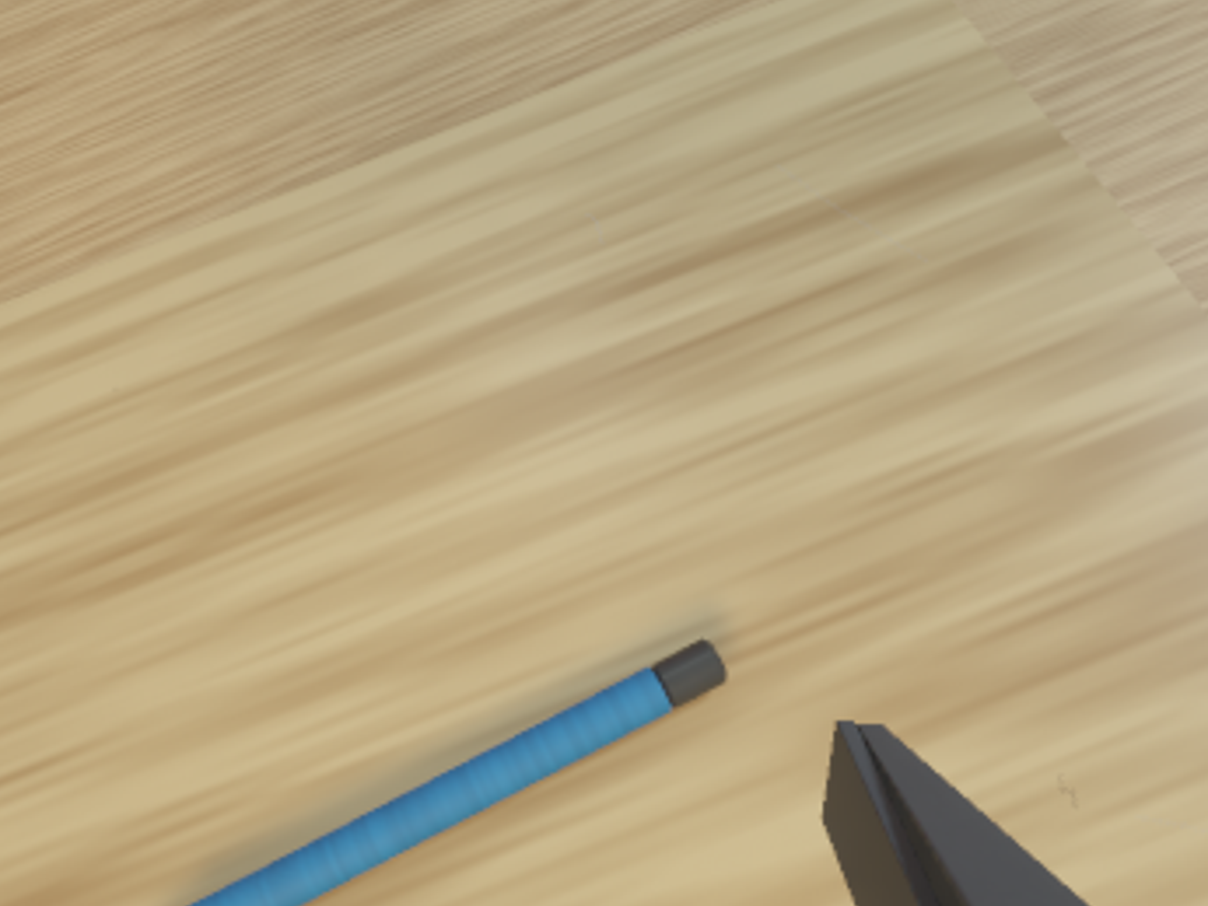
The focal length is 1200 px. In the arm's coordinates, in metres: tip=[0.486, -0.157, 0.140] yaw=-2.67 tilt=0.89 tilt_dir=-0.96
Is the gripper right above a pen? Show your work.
Pen: at (435, 806)
Where the gripper would land, going straight down: (482, 851)
Error right in the picture ≈ -0.008 m
Error up in the picture ≈ 0.007 m
Picture right, in the arm's axes = (cos(yaw), sin(yaw)) = (cos(-2.67), sin(-2.67)) = (-0.891, -0.454)
Picture up, in the arm's axes = (-sin(yaw), cos(yaw)) = (0.454, -0.891)
Move = error right * picture right + error up * picture up = -0.008 * (-0.891, -0.454) + 0.007 * (0.454, -0.891) = (0.010, -0.003) m
New position = tip + move = (0.486, -0.157) + (0.010, -0.003) = (0.496, -0.160) m
Length of the move = sqrt(0.010^2 + (-0.003)^2) = 0.010 m
Lined up (within 0.02 m)? 0.010 < 0.02, so yes
